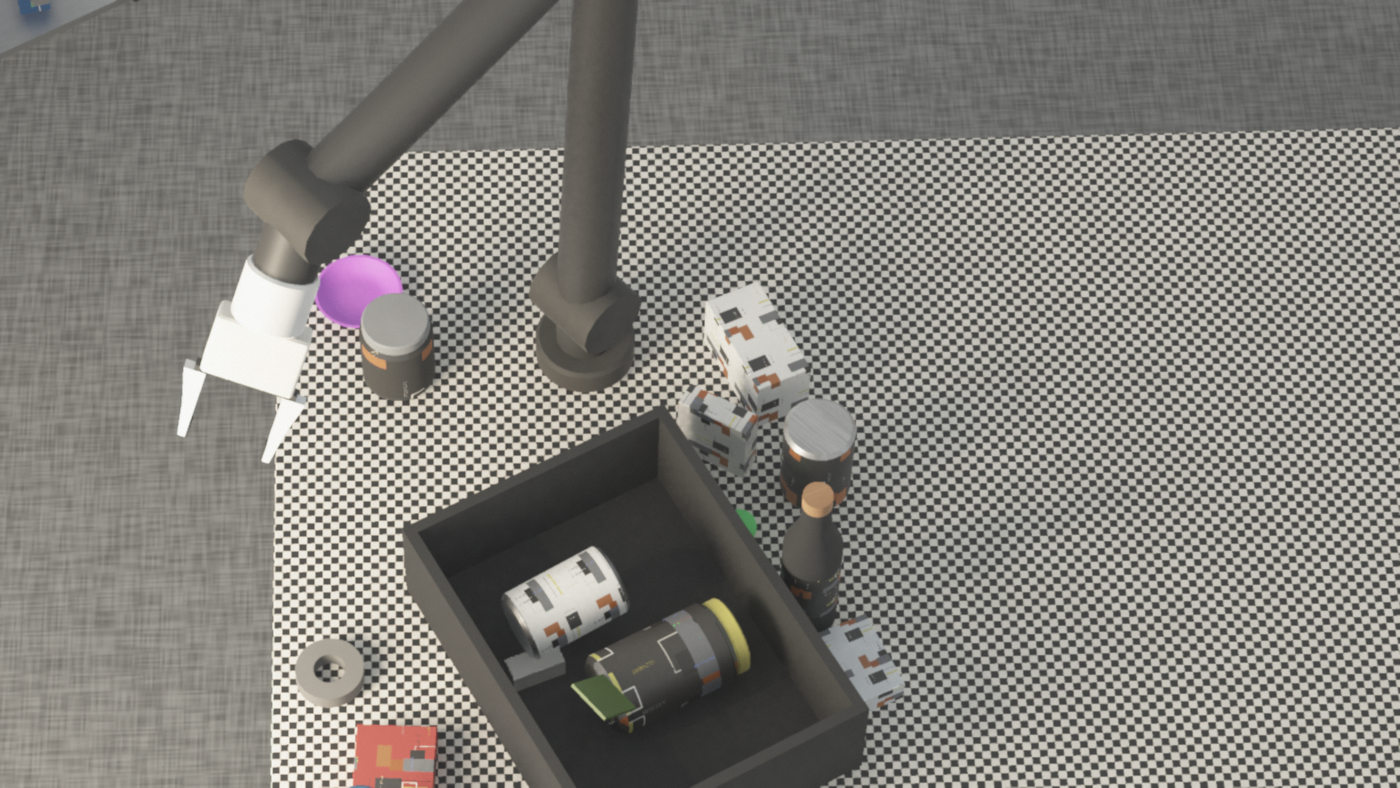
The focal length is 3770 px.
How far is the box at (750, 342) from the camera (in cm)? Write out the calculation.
Real size ≈ 14.1 cm
Endpoints: (722, 295), (790, 410)
Size in pixels = √((790 − 722)² + (410 − 295)²) = 134 px
Depth = focal length × real size / size in pixels = 3770 × 14.1 / 134 = 396.7 cm
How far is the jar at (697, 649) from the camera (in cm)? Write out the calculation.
Real size ≈ 13.8 cm
Endpoints: (619, 689), (740, 628)
Size in pixels = √((740 − 619)² + (689 − 628)²) = 136 px
Depth = focal length × real size / size in pixels = 3770 × 13.8 / 136 = 382.5 cm
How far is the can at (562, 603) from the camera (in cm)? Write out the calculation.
Real size ≈ 11.9 cm
Endpoints: (513, 631), (618, 574)
Size in pixels = √((618 − 513)² + (631 − 574)²) = 119 px
Depth = focal length × real size / size in pixels = 3770 × 11.9 / 119 = 377.0 cm
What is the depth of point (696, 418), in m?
3.871
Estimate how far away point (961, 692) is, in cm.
379.0
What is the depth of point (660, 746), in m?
3.745
